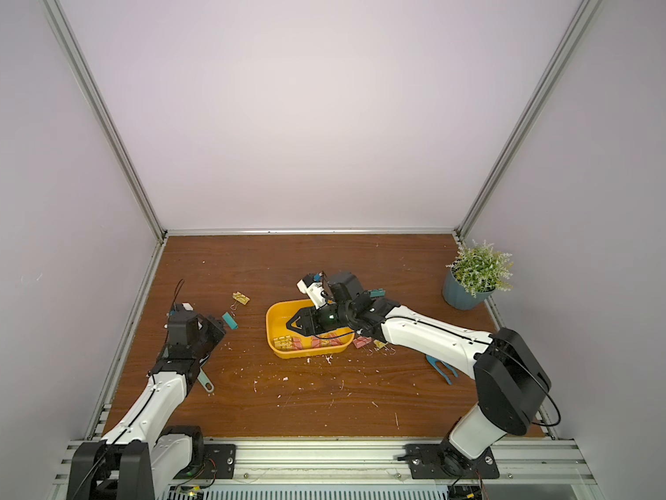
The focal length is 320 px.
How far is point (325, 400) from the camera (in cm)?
84.0
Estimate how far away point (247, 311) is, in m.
1.02
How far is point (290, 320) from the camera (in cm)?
79.8
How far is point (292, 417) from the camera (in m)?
0.82
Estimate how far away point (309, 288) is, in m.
0.78
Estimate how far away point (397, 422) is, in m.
0.80
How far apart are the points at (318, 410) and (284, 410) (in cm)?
8.7
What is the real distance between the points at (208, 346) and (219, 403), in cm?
19.1
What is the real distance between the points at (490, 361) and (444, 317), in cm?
57.9
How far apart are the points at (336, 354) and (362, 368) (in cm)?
8.0
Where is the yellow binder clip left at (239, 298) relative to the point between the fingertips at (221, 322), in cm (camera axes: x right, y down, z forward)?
2.7, -5.2, 13.2
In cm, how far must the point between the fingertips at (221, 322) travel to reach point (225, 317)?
2.7
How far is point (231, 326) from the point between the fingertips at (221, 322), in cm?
3.2
